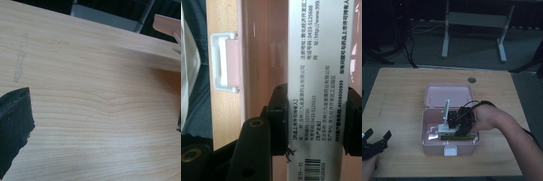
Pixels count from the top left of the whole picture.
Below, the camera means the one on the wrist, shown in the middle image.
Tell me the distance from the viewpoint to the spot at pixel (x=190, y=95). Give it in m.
0.292 m.
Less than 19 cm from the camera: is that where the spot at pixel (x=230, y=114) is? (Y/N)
N.
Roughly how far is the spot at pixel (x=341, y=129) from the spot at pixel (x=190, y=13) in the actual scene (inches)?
10.7 in.
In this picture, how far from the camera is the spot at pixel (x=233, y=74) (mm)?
117 mm.
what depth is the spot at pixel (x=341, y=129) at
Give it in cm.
7.9 cm.
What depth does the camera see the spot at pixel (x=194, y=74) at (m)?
0.272 m.
